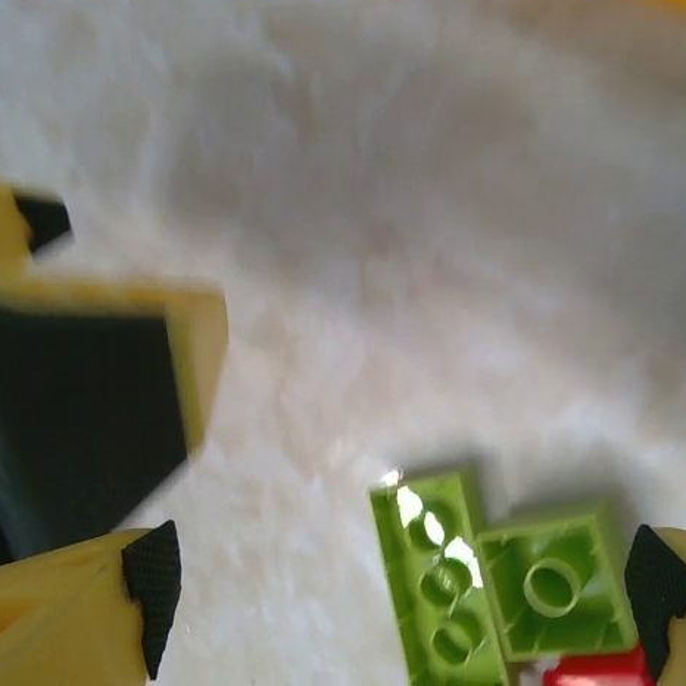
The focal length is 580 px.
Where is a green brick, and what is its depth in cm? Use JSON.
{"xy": [552, 571], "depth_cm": 14.6}
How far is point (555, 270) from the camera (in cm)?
16.6
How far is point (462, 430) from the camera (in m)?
0.178
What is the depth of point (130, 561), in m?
0.080
